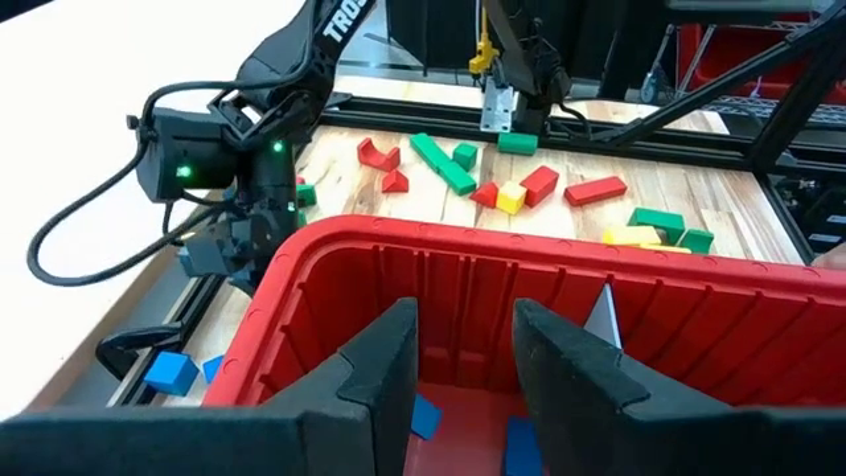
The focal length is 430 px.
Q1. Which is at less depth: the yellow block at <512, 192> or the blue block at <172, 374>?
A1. the blue block

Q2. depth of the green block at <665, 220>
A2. around 56.1 cm

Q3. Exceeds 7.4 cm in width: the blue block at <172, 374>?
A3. no

